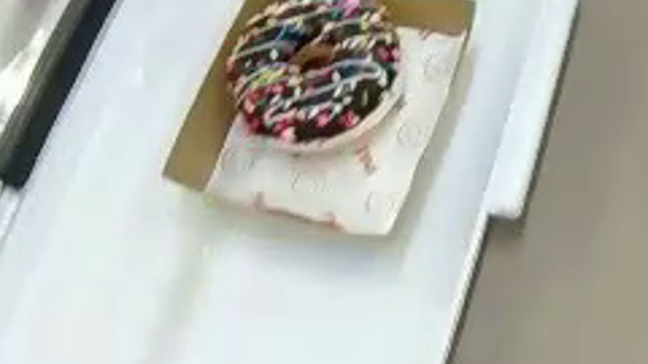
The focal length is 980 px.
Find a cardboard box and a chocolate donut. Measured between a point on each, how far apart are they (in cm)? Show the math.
Cardboard box: pixel (427, 12), depth ~ 52.2 cm
Chocolate donut: pixel (314, 66), depth ~ 50.5 cm
Gap in the image plane ~ 6.7 cm
Depth gap = 52.2 - 50.5 = 1.7 cm
Total distance = sqrt(gap in the image plane**2 + depth gap**2) = sqrt(6.7**2 + 1.7**2) = 6.9 cm
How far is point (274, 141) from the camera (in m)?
0.501
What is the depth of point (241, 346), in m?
0.470
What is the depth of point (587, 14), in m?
0.535
